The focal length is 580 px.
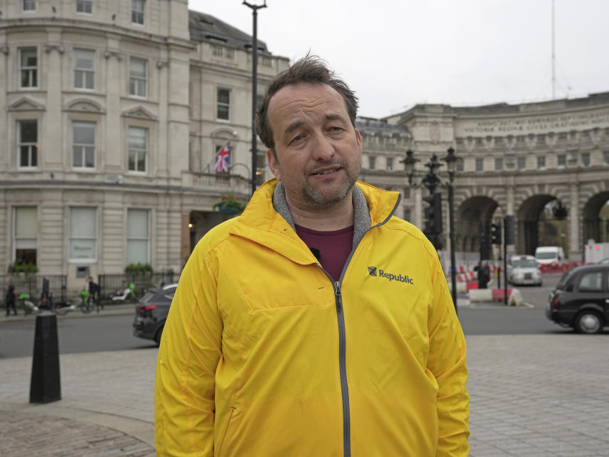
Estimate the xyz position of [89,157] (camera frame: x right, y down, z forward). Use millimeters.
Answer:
(-10723, -3546, 28999)

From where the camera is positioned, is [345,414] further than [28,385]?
No

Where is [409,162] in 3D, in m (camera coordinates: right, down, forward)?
(3.64, -2.29, 19.95)

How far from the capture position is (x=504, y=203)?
64533mm

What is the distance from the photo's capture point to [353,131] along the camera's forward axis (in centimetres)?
261

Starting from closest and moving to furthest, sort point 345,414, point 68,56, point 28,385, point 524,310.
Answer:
point 345,414
point 28,385
point 524,310
point 68,56

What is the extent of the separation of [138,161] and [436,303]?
29.4 meters

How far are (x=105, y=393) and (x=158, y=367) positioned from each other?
21.1ft

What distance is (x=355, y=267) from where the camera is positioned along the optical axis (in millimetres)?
2380

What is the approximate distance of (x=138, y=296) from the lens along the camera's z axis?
94.8ft

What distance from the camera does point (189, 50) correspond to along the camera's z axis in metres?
31.4

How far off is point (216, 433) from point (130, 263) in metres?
28.2

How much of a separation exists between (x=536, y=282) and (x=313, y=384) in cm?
3872

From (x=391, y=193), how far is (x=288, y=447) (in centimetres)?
124

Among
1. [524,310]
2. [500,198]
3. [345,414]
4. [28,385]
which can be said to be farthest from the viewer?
[500,198]

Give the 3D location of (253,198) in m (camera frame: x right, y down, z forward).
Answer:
(-0.23, -0.13, 2.60)

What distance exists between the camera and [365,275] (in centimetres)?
236

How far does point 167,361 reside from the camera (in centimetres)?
242

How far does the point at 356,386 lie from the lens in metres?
2.23

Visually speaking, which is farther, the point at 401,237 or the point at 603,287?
the point at 603,287

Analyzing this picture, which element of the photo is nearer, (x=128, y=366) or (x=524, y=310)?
(x=128, y=366)

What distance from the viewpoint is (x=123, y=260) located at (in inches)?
1140

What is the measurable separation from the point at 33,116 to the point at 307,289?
29.8 m
